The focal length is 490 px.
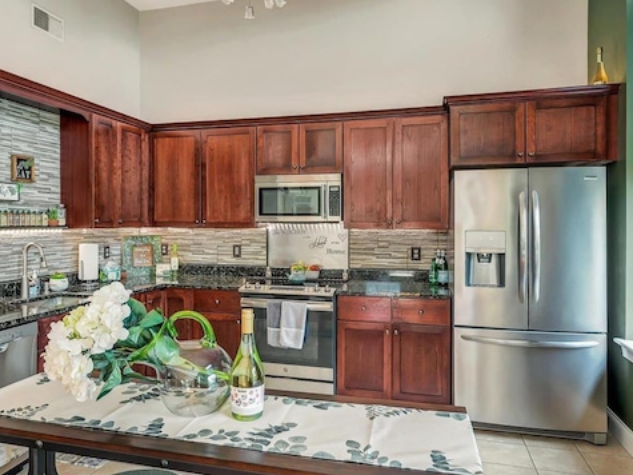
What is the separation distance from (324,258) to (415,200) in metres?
0.99

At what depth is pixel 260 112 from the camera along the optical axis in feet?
15.2

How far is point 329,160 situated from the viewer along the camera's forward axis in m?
4.13

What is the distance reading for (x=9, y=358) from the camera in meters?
2.59

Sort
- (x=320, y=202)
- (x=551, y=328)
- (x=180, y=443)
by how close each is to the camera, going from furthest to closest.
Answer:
1. (x=320, y=202)
2. (x=551, y=328)
3. (x=180, y=443)

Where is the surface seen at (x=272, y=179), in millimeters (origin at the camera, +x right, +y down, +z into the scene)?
(-385, -502, 4195)

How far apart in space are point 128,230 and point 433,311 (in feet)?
9.58

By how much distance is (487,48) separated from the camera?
13.7 ft

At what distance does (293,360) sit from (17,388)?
242 centimetres

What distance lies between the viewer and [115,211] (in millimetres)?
3990

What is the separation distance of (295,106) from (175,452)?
12.3 feet

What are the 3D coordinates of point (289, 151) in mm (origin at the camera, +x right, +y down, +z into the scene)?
(-235, -745, 4202)

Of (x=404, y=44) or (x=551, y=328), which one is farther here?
(x=404, y=44)

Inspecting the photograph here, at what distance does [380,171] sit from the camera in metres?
4.03

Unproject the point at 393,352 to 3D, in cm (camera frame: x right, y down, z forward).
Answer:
(58, 87, 371)

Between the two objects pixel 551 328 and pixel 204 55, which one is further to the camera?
pixel 204 55

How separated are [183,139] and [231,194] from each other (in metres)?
0.70

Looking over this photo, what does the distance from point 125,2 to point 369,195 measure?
3.05 meters

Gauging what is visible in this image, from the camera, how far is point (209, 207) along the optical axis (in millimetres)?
4356

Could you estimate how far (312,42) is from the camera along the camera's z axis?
4495 millimetres

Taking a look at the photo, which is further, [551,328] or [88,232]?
[88,232]

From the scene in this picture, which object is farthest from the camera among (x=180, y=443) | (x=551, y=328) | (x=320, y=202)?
(x=320, y=202)

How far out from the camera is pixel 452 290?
3.69 metres
